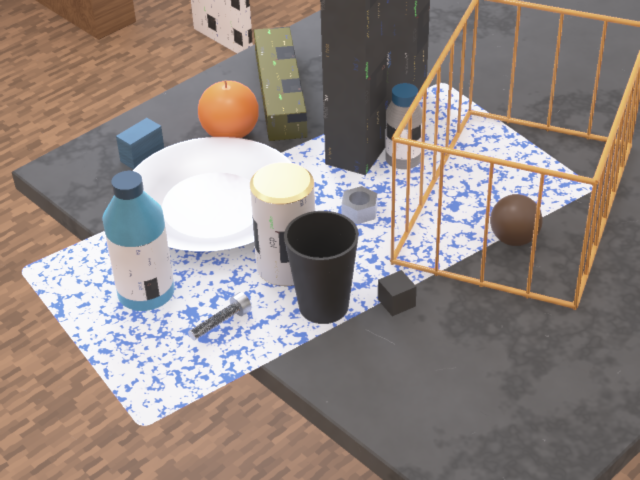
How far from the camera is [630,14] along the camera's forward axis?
165.7cm

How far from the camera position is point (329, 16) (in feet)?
4.194

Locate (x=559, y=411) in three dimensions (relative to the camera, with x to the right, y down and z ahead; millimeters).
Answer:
(227, 163, 1125)

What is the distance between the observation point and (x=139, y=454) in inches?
79.15

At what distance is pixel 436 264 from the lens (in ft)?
4.127

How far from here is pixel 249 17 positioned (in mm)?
2867

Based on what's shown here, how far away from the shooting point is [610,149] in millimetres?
1202

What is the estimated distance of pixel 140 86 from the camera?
284.3cm

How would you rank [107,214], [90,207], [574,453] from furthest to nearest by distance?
[90,207] → [107,214] → [574,453]

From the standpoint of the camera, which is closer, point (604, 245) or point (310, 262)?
point (310, 262)

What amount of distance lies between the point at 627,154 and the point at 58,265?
674 millimetres

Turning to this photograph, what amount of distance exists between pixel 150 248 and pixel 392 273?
0.263 m

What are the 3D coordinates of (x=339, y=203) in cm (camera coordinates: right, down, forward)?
(2.2, -4.2, 136.4)

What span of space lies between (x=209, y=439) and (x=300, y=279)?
92.0 cm

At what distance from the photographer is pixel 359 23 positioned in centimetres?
126.7

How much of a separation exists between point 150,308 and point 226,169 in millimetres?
238

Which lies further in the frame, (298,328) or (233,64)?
(233,64)

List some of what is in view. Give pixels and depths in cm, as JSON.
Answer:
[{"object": "cube", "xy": [397, 293], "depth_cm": 120.9}, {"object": "bottle", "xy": [137, 245], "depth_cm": 118.0}]
